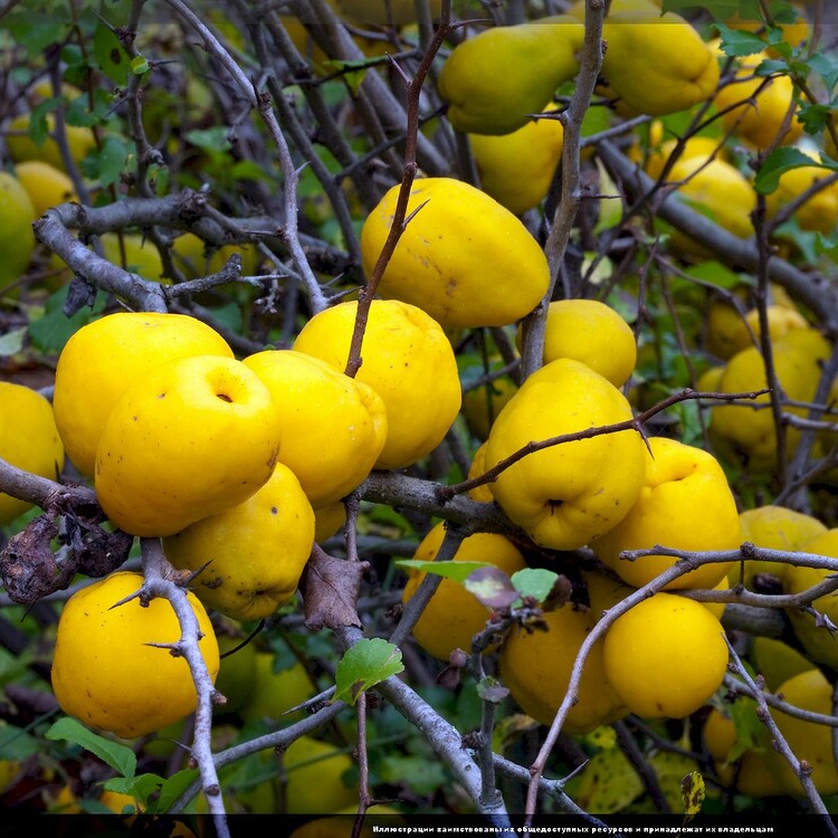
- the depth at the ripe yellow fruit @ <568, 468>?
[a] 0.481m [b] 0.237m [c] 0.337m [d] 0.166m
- a
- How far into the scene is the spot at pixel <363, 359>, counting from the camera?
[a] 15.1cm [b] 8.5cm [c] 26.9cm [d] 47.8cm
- d
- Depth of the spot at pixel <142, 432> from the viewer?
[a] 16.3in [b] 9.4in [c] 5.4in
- a
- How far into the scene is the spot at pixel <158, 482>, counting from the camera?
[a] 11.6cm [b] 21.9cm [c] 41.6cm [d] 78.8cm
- c
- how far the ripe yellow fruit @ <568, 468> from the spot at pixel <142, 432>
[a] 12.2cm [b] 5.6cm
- a
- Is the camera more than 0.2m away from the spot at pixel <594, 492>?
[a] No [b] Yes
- b
